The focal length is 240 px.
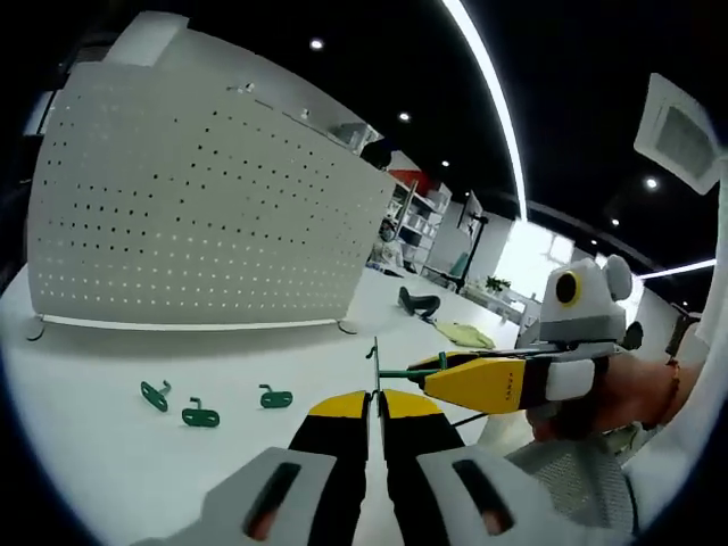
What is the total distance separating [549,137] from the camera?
2.023m

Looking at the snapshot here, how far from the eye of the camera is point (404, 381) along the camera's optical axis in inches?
17.04

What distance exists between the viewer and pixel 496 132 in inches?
103.26

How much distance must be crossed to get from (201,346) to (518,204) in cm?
567.3

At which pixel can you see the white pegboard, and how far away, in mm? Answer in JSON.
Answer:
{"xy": [205, 216], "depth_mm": 276}

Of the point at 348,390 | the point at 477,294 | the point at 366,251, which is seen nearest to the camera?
the point at 348,390

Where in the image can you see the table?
(102, 455)

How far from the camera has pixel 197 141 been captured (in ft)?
0.719

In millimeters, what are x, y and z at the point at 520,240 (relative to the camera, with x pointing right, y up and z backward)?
(3569, 897, -4866)

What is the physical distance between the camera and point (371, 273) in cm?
138.8

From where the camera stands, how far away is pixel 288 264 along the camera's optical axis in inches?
16.61

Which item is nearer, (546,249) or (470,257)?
(470,257)

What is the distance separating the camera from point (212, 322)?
0.344m

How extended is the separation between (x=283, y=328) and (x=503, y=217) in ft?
19.709

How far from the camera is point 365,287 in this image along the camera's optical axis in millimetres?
1042

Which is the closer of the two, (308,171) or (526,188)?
(308,171)

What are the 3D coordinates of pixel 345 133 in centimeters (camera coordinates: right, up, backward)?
(-32.1, 188.0, -271.5)

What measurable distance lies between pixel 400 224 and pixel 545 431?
3710 mm

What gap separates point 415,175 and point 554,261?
3751 millimetres
